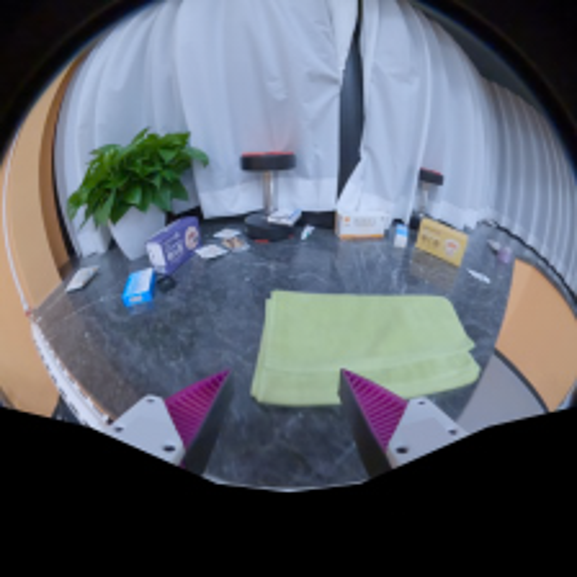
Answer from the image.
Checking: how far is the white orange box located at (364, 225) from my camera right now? around 26.9 inches
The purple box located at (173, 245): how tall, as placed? around 3.7 inches
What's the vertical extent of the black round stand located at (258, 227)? around 2.2 inches
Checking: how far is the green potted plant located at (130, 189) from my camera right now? around 16.9 inches
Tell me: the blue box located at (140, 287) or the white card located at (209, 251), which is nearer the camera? the blue box
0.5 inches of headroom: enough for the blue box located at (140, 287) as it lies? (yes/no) no
